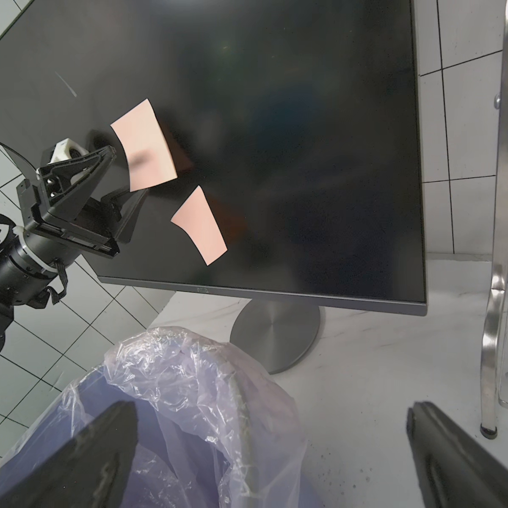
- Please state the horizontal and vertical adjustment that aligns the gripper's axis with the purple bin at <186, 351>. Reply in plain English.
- To center the purple bin at <186, 351> on the tool axis, the gripper moves 3.0 inches to the left and 3.5 inches down.
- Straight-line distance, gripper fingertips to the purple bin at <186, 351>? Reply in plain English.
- Measured at the fingertips, my distance to the purple bin at <186, 351> is 6.6 inches.
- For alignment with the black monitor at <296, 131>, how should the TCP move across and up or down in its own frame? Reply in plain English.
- The alignment correction needed for the black monitor at <296, 131> in the gripper's frame is 0.7 inches to the right and 2.6 inches up.
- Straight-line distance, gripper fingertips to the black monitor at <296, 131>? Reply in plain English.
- Measured at the fingertips, my distance to the black monitor at <296, 131> is 8.2 inches.
